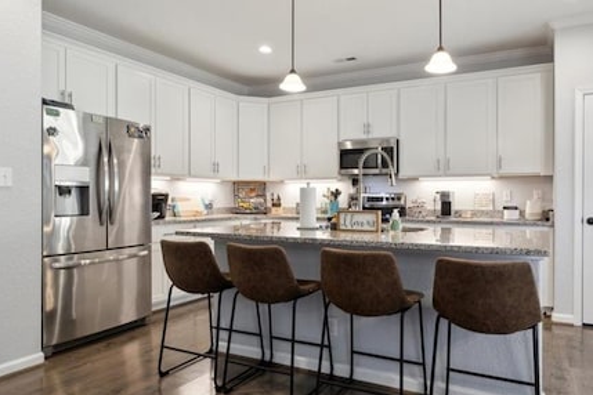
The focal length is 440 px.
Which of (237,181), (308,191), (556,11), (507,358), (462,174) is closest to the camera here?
(507,358)

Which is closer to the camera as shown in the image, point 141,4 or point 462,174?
point 141,4

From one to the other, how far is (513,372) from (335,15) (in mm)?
3178

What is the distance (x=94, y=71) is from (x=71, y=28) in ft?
1.61

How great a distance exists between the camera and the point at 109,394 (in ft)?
8.79

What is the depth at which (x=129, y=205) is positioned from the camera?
3.93 m

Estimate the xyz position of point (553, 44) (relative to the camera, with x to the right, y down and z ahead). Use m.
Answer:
(2.55, -1.52, 4.13)

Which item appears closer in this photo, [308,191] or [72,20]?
[308,191]

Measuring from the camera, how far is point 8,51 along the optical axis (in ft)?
10.1

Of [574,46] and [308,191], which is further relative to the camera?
[574,46]

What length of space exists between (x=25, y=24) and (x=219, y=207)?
3.26 m

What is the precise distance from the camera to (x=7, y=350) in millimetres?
3047

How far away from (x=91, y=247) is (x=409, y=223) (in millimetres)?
3100

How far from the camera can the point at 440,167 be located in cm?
484

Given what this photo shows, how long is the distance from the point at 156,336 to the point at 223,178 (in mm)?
2363

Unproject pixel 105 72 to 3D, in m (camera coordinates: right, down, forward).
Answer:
(-1.76, -1.17, 4.33)

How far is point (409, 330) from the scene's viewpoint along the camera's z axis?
2.50 m

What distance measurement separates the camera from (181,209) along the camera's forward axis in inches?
215

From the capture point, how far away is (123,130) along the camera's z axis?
3.89 metres

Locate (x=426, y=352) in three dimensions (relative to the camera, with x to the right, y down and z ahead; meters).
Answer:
(0.75, 0.90, 2.45)

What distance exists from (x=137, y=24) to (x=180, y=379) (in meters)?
3.21

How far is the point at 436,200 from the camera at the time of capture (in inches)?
204

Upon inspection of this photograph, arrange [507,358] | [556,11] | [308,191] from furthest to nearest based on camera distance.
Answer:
[556,11] > [308,191] > [507,358]
